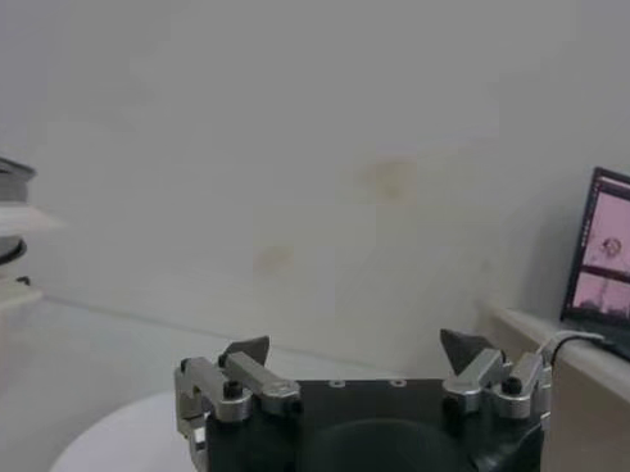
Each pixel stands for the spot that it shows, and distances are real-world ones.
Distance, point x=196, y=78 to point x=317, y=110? 19.5 centimeters
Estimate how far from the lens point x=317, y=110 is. 69.9 centimeters
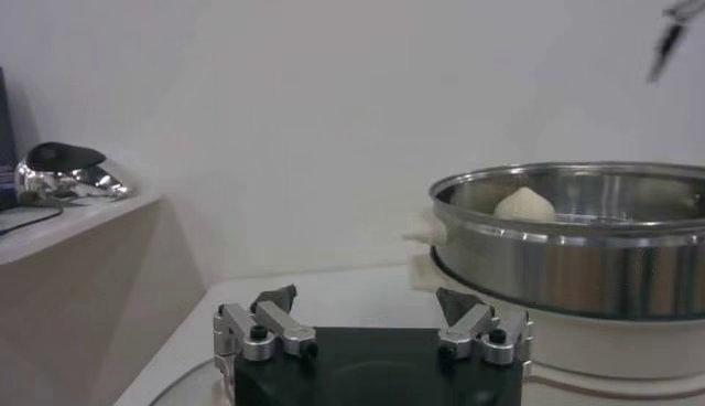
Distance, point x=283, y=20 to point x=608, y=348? 66.2 centimeters
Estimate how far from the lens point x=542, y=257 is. 27.9 centimeters
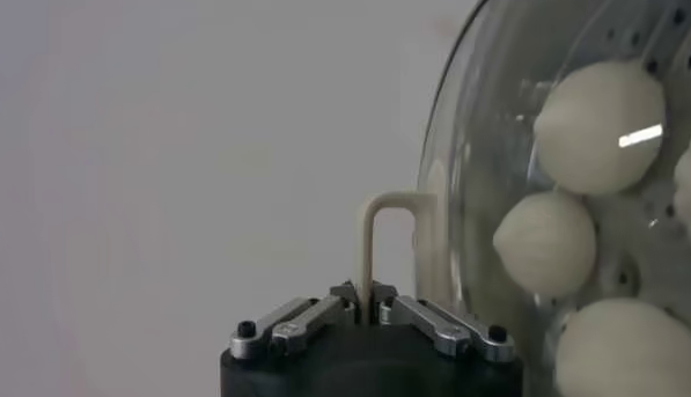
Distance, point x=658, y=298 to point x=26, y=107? 73.3 centimeters
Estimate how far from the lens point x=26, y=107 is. 52.8 centimeters
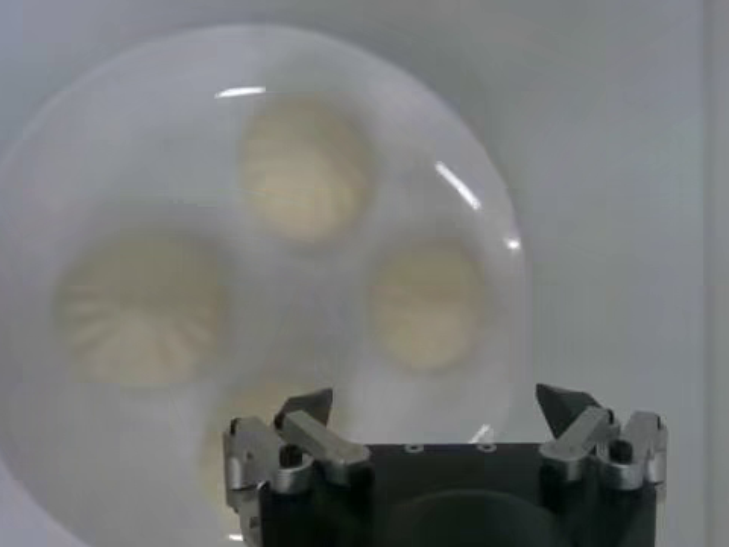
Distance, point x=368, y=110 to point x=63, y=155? 16.9 centimeters
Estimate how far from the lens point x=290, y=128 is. 31.2 centimeters
